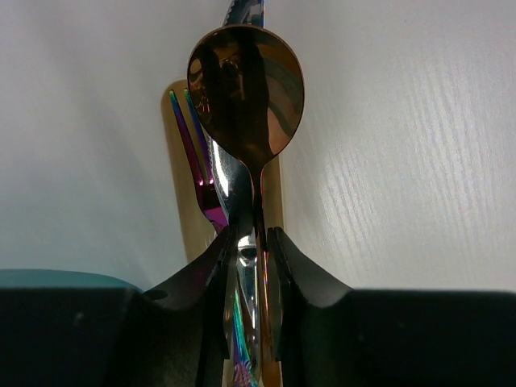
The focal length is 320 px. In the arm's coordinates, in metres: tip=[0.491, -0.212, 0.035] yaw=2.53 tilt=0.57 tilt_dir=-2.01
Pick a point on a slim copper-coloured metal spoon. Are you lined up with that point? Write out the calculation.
Slim copper-coloured metal spoon: at (246, 86)
Going straight down, the gripper lands at: (251, 234)
Error right in the image ≈ 0.002 m
Error up in the image ≈ 0.065 m
Image right, in the arm's axes = (cos(yaw), sin(yaw)) = (cos(2.53), sin(2.53)) = (-0.819, 0.574)
Image up, in the arm's axes = (-sin(yaw), cos(yaw)) = (-0.574, -0.819)
Move = error right * image right + error up * image up = 0.002 * (-0.819, 0.574) + 0.065 * (-0.574, -0.819) = (-0.039, -0.052) m
Goal = tip + move = (0.491, -0.212) + (-0.039, -0.052) = (0.452, -0.264) m
Distance to move = sqrt((-0.039)^2 + (-0.052)^2) = 0.065 m
Lined up (within 0.02 m)? 0.065 >= 0.02, so no
